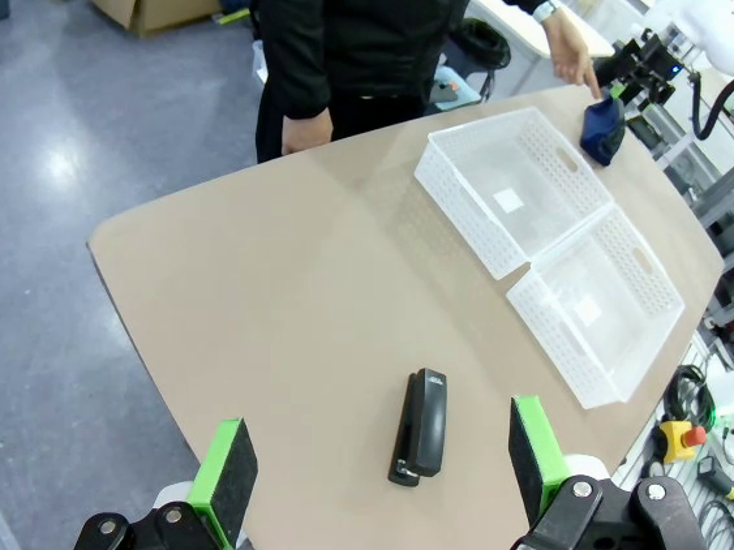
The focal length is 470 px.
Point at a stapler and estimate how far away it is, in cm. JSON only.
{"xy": [420, 425], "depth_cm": 43.5}
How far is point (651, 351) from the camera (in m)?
0.568
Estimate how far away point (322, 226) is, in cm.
56.5
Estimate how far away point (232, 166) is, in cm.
169.3
